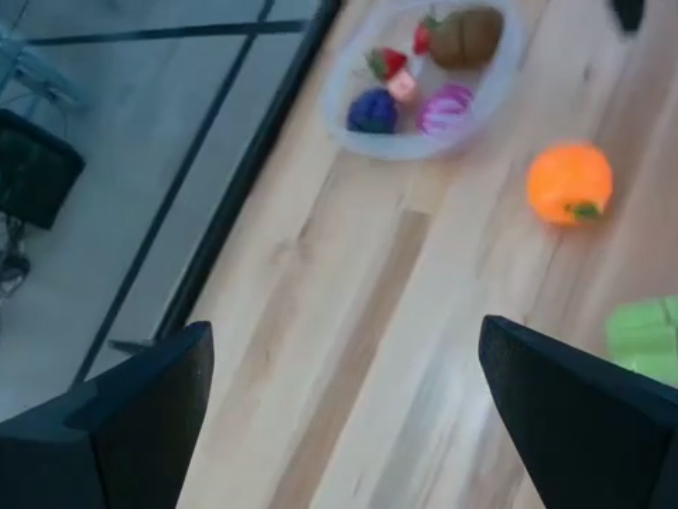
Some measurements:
Which side of the orange toy fruit at (569,181) is the midpoint between the orange toy fruit at (569,181) and the brown kiwi at (465,37), right or left?
A: left
B: right

A

Should a gripper that must stay clear of the orange toy fruit at (569,181) avoid moving left from the red strawberry at (387,61), as seen by the camera?
A: yes
B: no

B

If a depth map placed the red strawberry at (387,61) at the distance where the orange toy fruit at (569,181) really is, would the mapped distance for the red strawberry at (387,61) be too high or too low?
A: too high
B: too low

B

When adding a border on one side to centre the brown kiwi at (465,37), which side gets the border, left or right?
A: right
B: left

A

